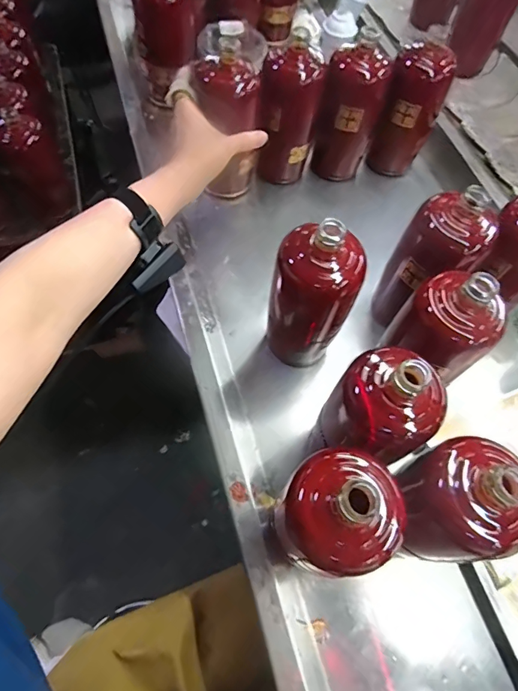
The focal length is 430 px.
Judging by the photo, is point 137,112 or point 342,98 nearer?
point 342,98

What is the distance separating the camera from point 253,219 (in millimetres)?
651

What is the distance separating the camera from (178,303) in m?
0.55

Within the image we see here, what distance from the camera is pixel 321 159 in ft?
2.13

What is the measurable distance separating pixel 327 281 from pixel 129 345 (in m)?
0.88

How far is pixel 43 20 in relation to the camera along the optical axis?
1.09 m

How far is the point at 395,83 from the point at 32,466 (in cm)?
108.9

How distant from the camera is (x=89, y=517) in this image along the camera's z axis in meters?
1.07

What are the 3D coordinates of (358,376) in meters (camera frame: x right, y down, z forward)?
(0.078, 0.024, 0.340)

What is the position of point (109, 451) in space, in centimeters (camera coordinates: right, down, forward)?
(-38.8, 27.4, 112.4)

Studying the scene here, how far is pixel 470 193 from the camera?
0.41m

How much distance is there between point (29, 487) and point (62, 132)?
0.82 metres

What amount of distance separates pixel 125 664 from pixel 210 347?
34.4cm

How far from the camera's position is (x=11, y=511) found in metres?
1.02

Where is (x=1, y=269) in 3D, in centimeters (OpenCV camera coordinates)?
(-19.3, -5.7, 32.5)

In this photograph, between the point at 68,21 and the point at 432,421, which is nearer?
the point at 432,421

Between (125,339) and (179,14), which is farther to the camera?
(125,339)

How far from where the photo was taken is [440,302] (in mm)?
378

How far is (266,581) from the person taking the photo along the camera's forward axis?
40.5 cm

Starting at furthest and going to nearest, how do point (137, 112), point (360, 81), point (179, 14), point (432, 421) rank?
point (137, 112) > point (179, 14) > point (360, 81) > point (432, 421)

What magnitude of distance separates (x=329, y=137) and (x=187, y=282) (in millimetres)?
302

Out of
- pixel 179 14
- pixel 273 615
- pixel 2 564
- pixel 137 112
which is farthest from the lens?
pixel 2 564

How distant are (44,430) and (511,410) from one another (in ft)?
3.33
